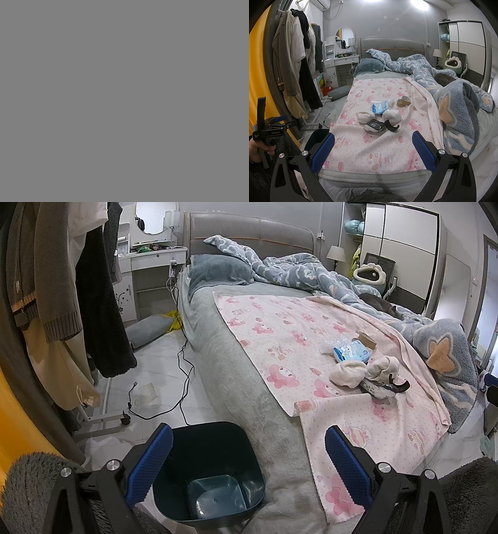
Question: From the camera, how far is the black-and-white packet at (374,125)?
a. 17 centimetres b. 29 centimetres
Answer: b.

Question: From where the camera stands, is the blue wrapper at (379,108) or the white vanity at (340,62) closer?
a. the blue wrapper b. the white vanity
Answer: a.

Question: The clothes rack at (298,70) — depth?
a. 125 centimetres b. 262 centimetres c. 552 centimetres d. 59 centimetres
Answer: d.

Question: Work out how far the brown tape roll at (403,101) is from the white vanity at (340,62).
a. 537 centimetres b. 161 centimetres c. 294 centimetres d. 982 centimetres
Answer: b.

